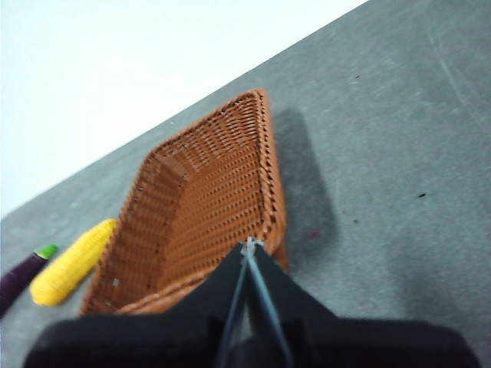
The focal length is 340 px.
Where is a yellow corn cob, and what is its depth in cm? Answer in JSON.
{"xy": [60, 277], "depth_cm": 43.5}
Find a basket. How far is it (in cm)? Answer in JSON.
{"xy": [205, 192], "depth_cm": 42.7}
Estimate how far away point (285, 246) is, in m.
0.306
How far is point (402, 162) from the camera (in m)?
0.304
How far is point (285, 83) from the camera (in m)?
0.588
